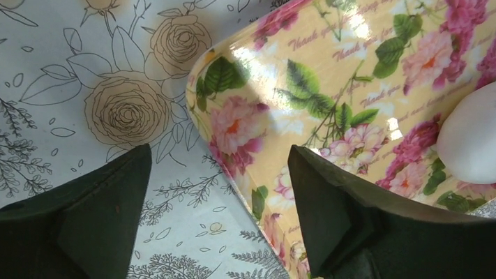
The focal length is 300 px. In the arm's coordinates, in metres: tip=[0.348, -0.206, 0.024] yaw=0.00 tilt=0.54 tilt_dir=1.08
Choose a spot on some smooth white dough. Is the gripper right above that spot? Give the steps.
Smooth white dough: at (478, 135)
Where the gripper would land: (220, 152)
Offset right in the image ~ 0.143 m
Offset up in the image ~ 0.001 m
Image right, in the arm's axes = (cos(yaw), sin(yaw)) = (cos(0.00), sin(0.00)) = (1.000, 0.000)
Image up, in the arm's axes = (-sin(yaw), cos(yaw)) = (0.000, 1.000)
Move = offset right * image right + offset up * image up = 0.143 * (1.000, 0.000) + 0.001 * (0.000, 1.000) = (0.143, 0.001) m
New position = tip + move = (0.348, -0.206) + (0.143, 0.001) = (0.491, -0.205) m
Length of the move = sqrt(0.143**2 + 0.001**2) = 0.143 m
Lined up (within 0.02 m)? 0.143 >= 0.02, so no
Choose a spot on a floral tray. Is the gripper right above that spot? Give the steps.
Floral tray: at (343, 77)
Where the gripper would land: (220, 152)
Offset right in the image ~ 0.071 m
Offset up in the image ~ 0.032 m
Image right, in the arm's axes = (cos(yaw), sin(yaw)) = (cos(0.00), sin(0.00)) = (1.000, 0.000)
Image up, in the arm's axes = (-sin(yaw), cos(yaw)) = (0.000, 1.000)
Move = offset right * image right + offset up * image up = 0.071 * (1.000, 0.000) + 0.032 * (0.000, 1.000) = (0.071, 0.032) m
New position = tip + move = (0.348, -0.206) + (0.071, 0.032) = (0.419, -0.174) m
Length of the move = sqrt(0.071**2 + 0.032**2) = 0.078 m
Lined up (within 0.02 m)? 0.078 >= 0.02, so no
